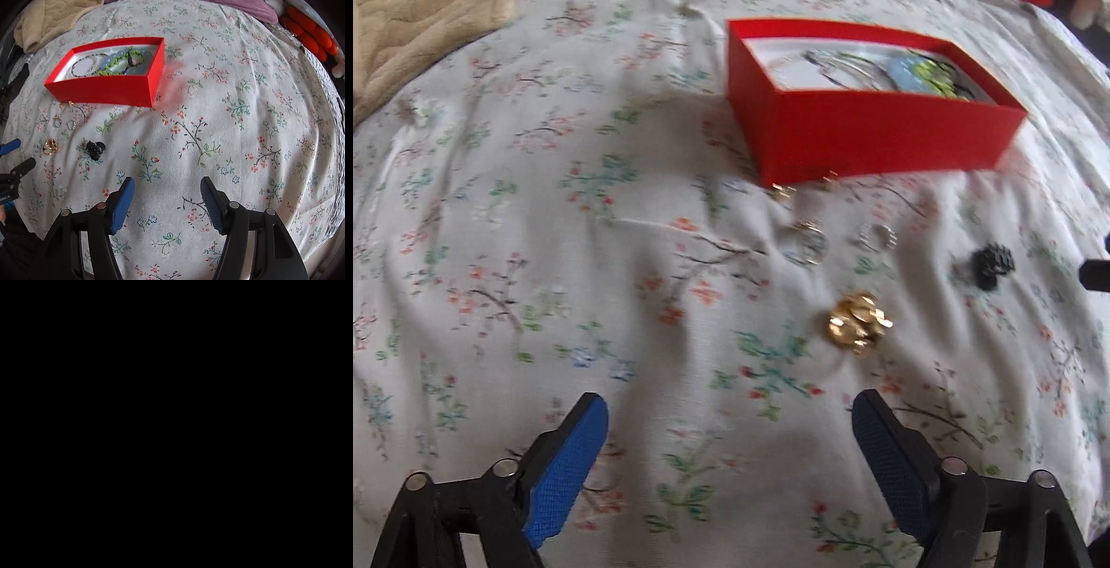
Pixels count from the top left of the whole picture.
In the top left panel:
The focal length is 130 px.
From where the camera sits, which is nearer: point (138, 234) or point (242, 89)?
point (138, 234)

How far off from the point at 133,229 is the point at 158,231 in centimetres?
3.0

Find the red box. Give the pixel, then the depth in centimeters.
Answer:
(103, 91), 14.5 centimeters

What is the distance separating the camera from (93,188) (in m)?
0.14

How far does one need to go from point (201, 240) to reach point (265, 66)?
335 millimetres

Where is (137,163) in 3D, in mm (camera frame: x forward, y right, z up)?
(151, -37, -21)

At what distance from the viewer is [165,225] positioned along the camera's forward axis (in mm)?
127

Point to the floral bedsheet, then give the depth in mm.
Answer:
(215, 129), 158 mm

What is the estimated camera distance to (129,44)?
0.507ft

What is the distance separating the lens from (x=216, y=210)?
74 millimetres

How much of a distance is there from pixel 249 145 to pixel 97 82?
0.679ft

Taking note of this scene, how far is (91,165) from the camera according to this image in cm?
15.1

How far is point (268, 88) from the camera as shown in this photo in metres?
0.18

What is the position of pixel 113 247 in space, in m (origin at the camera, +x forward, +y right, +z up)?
(0.120, -0.070, -0.129)

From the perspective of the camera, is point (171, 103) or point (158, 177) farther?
point (171, 103)

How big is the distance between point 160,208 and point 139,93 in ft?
0.44

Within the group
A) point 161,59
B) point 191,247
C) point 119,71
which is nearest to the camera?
point 191,247

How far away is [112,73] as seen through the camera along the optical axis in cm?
13.3

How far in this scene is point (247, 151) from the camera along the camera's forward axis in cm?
15.0
